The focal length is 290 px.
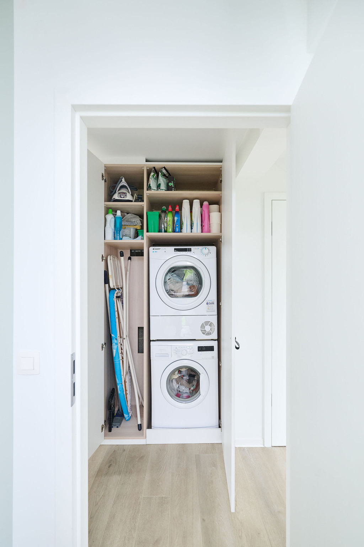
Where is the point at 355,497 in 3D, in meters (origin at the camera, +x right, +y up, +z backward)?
(0.38, -0.49, -0.64)

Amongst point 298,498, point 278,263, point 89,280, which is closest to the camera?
point 298,498

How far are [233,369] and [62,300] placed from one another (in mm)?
1122

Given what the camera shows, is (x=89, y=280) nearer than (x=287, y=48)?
No

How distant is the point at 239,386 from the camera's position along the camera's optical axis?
2541 millimetres

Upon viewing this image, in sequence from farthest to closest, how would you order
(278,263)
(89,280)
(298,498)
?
(278,263), (89,280), (298,498)

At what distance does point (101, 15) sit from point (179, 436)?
275 centimetres

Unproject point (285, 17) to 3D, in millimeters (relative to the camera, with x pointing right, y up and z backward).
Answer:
(352, 868, -1000)

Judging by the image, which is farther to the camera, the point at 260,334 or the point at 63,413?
the point at 260,334

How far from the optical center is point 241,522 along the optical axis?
1714mm

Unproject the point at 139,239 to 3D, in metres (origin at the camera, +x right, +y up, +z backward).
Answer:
(-0.38, 0.30, -2.59)

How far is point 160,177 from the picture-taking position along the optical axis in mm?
2535

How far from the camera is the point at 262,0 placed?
100 cm

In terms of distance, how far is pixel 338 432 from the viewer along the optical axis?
708 mm

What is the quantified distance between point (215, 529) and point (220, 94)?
85.5 inches

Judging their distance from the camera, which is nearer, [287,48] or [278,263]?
[287,48]

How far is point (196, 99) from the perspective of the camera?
1003 millimetres

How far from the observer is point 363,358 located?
0.63m

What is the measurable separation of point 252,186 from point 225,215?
62cm

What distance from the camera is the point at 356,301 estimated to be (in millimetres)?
653

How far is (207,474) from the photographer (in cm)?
215

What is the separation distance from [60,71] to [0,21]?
0.28m

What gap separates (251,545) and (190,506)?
0.43 m
